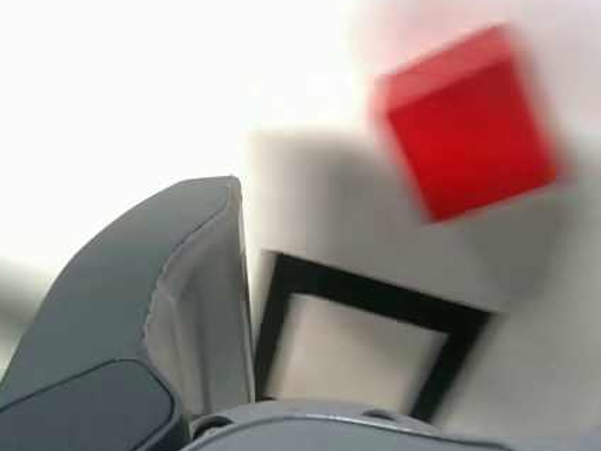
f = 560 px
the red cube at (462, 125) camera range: 15.6 centimetres.
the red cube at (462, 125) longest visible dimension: 5.0 centimetres.
